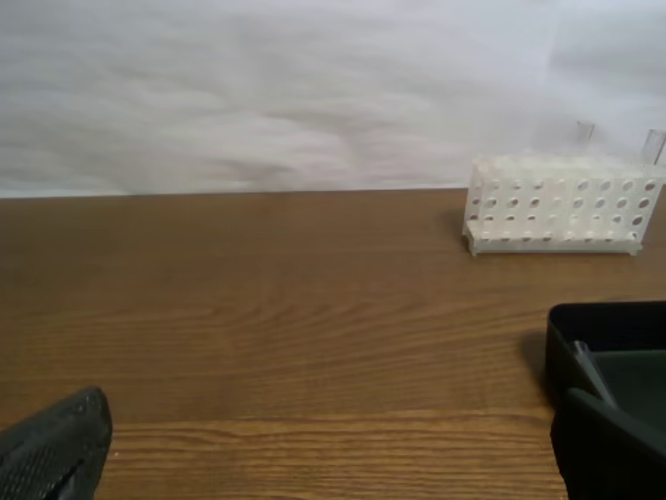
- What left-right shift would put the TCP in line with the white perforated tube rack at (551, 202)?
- For the white perforated tube rack at (551, 202): 21.6 cm to the right.
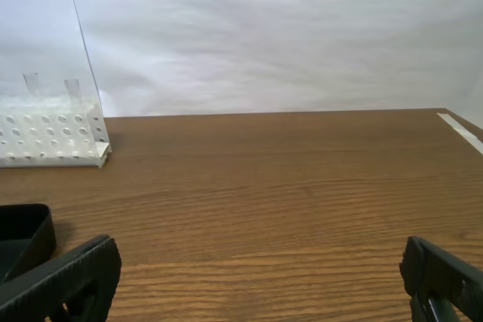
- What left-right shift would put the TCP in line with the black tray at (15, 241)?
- For the black tray at (15, 241): 27.4 cm to the left.
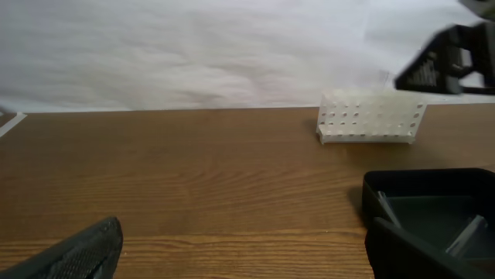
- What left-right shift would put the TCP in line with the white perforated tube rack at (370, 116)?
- For the white perforated tube rack at (370, 116): 22.5 cm to the right.
